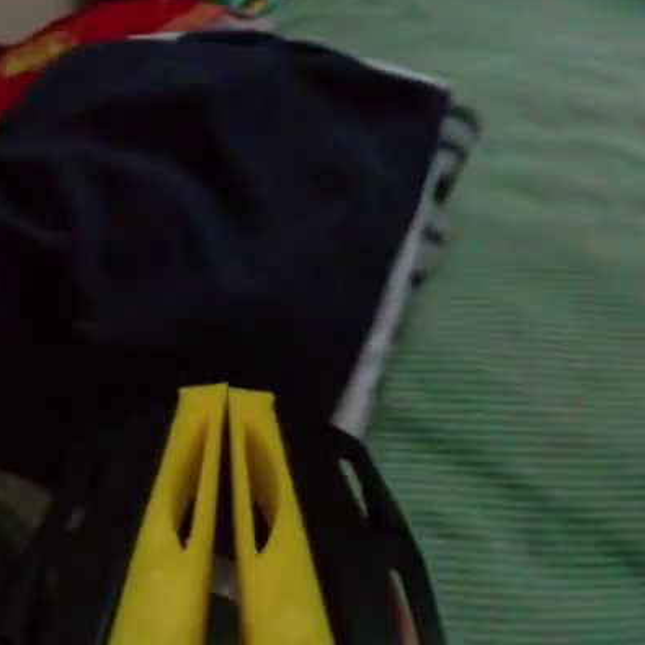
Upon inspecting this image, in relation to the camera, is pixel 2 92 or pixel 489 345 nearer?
pixel 489 345

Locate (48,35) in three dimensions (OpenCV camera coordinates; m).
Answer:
(-0.418, -0.501, 0.599)

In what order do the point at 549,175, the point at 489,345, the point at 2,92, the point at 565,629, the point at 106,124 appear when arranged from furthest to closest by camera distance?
the point at 2,92
the point at 549,175
the point at 489,345
the point at 106,124
the point at 565,629

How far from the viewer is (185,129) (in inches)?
10.47

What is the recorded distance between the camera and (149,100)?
10.56 inches

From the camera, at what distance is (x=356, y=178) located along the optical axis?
271 millimetres

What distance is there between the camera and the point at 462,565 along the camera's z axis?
0.235m

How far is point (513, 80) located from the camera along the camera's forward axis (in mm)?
535

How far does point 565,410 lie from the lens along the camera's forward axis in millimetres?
282

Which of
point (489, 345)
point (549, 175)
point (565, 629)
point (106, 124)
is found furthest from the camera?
point (549, 175)

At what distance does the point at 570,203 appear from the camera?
398 mm

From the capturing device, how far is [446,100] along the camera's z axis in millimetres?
314

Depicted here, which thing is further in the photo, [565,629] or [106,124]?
[106,124]

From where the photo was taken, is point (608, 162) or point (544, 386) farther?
point (608, 162)

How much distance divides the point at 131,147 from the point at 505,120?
0.407 m

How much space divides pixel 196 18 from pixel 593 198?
642 mm

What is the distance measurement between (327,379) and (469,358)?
122 millimetres

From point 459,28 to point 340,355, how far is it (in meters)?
0.670

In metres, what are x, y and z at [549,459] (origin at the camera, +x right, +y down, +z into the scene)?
(0.145, 0.079, 0.264)

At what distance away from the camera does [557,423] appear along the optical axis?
0.277 metres

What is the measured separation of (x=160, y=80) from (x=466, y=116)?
0.234m

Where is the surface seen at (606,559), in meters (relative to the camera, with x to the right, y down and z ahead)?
(0.181, 0.132, 0.230)

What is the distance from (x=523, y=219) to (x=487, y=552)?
0.279 metres
